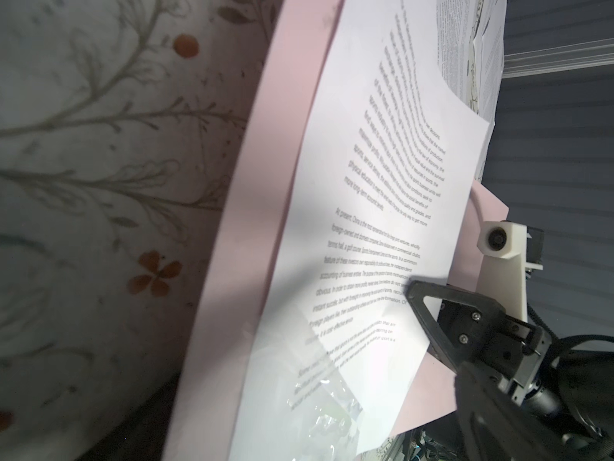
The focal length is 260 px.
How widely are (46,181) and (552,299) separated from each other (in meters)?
0.86

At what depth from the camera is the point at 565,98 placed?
23.23 inches

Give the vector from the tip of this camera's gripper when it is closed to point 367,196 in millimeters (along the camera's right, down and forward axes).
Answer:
(22, -66, 27)

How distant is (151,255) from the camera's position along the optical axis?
0.08 metres

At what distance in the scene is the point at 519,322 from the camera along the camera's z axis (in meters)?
0.21

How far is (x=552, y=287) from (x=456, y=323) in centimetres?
61.0

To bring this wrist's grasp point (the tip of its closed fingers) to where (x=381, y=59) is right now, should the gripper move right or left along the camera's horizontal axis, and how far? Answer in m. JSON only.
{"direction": "right", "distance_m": 0.022}

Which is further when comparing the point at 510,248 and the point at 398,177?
the point at 510,248

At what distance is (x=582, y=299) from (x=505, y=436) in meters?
0.78

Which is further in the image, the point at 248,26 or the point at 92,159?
the point at 248,26

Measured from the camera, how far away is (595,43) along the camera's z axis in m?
0.54

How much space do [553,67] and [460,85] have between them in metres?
0.54

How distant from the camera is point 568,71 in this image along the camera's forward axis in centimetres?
59.0

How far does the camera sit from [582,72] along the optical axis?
1.879ft

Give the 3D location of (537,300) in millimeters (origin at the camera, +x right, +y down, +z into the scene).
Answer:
(586, 165, 608)

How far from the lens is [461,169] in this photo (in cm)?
22.4

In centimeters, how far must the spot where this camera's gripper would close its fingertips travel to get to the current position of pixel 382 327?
11.3

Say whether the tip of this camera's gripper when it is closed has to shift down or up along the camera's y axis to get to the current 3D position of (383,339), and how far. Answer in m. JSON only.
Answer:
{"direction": "down", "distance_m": 0.029}

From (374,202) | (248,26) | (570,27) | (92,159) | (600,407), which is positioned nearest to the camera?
(92,159)

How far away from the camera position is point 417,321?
21.9 cm

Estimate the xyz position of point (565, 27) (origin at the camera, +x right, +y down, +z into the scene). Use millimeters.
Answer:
(572, -418, 526)

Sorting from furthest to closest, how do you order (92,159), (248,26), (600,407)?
1. (600,407)
2. (248,26)
3. (92,159)

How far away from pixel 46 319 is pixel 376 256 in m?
0.13

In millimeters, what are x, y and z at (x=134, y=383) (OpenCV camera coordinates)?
(-53, 45, 85)

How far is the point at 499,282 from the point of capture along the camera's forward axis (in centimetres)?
22.6

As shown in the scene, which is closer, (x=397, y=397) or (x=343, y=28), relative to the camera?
(x=343, y=28)

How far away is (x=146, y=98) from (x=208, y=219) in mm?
37
